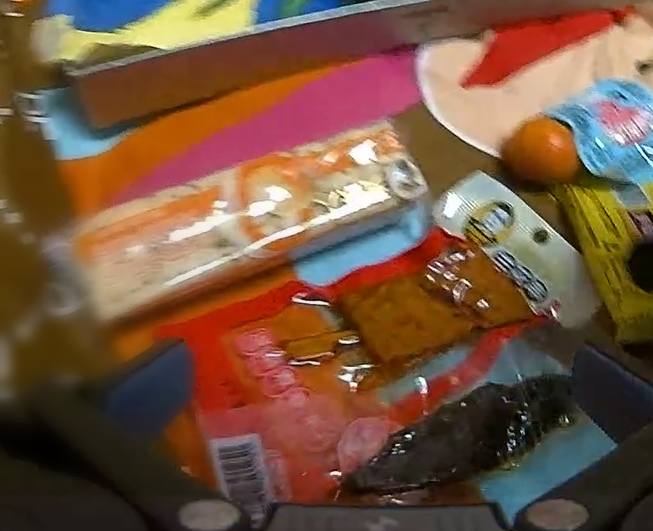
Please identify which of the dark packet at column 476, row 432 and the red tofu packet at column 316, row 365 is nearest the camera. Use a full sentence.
Looking at the dark packet at column 476, row 432 and the red tofu packet at column 316, row 365, what sits nearer the lens is the dark packet.
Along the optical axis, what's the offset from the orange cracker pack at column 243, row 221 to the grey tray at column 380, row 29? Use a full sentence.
The camera's distance to the grey tray at column 380, row 29 is greater than its distance to the orange cracker pack at column 243, row 221 by 66 mm.
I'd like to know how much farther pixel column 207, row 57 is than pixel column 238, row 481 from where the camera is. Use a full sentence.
Subtracting the depth of pixel column 238, row 481 from that of pixel column 207, row 57 gives 88 mm.
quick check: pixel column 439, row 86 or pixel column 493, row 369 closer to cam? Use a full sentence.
Out of pixel column 439, row 86 and pixel column 493, row 369, closest to the camera is pixel column 493, row 369.
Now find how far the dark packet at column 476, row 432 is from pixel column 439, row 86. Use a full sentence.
As the crow flies, pixel column 439, row 86 to the dark packet at column 476, row 432 is 171 mm.
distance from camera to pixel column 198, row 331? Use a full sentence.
Pixel column 198, row 331 appears at a camera distance of 202 mm.
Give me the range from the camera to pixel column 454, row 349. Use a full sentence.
From the viewpoint of this photo, pixel column 454, row 349 is 206 mm away.
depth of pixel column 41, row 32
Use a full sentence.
From the lens, pixel column 41, row 32 is about 224 mm away.
